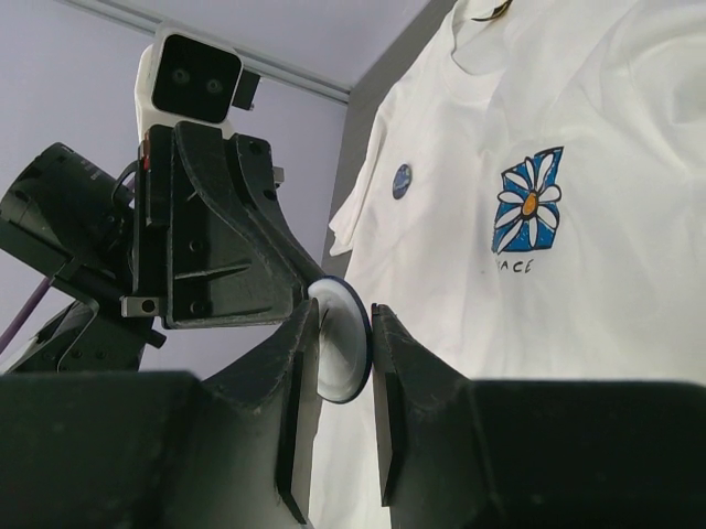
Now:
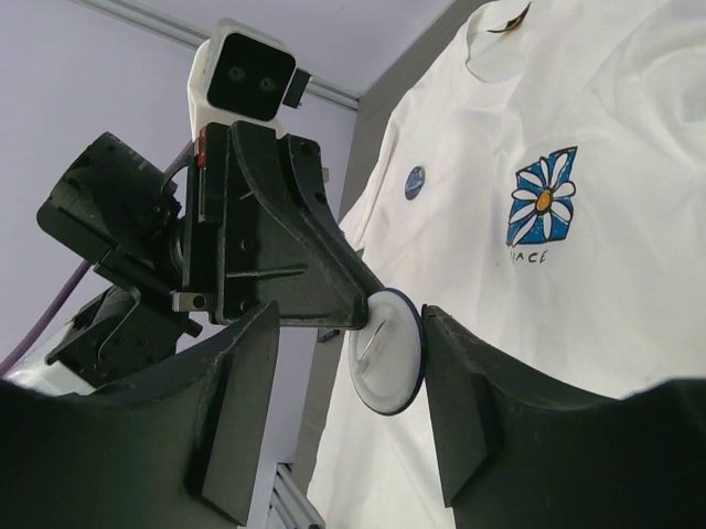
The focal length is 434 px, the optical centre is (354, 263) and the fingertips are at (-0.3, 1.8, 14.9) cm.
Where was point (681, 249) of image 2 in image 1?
[674, 264]
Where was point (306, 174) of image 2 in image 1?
[254, 172]
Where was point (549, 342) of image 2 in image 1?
[535, 359]
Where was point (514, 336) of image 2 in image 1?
[499, 351]
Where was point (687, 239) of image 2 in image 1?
[681, 254]
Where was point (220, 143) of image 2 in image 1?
[164, 145]
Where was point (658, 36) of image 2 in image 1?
[647, 24]
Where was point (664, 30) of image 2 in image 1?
[654, 17]
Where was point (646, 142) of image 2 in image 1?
[636, 144]
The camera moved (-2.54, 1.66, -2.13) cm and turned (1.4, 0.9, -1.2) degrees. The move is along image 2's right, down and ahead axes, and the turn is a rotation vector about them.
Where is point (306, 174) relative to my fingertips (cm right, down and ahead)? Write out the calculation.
Match in image 1: (254, 172)
Lens distortion: small
With the camera's turn undone = (254, 172) rotated by (-1.4, -0.9, 1.2) degrees = (249, 181)
Parallax in x = 249 - 306 = -57 px
Pixels from centre = 249 - 354 = -105 px
Depth = (focal length × move right - pixels from centre × move ahead) / parallax = (434 × (-2.54) - (-105) × (-2.13)) / (-57) = (-1102.36 - 223.65) / (-57) = -1326.01 / (-57) = 23.3 cm
Right of the camera = (x - centre x) × depth / focal length = (306 - 354) × 23.3 / 434 = -2.6 cm
Down from the camera = (y - centre y) × depth / focal length = (174 - 263) × 23.3 / 434 = -4.8 cm
Offset = (right, down, depth) - fingertips = (-2.6, -4.8, 23.3) - (-0.3, 1.8, 14.9) = (-2.3, -6.6, 8.4) cm
If I closed now, would that point be between the fingertips? no
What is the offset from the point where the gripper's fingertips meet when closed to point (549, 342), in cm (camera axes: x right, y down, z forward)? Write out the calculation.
Match in image 1: (535, 359)
Lens distortion: small
With the camera's turn undone = (535, 359) rotated by (-1.4, -0.9, 1.2) degrees = (526, 373)
Parallax in y = 373 - 342 = 31 px
Pixels from centre = 373 - 263 = 110 px
Depth = (focal length × move down - pixels from centre × move ahead) / parallax = (434 × 1.66 - 110 × (-2.13)) / 31 = (720.44 - (-234.3)) / 31 = 954.74 / 31 = 30.8 cm
Right of the camera ≈ 14.0 cm
Down from the camera ≈ 5.6 cm
Offset = (right, down, depth) - fingertips = (14.0, 5.6, 30.8) - (-0.3, 1.8, 14.9) = (14.3, 3.8, 15.9) cm
If I closed now, would that point be between the fingertips? no
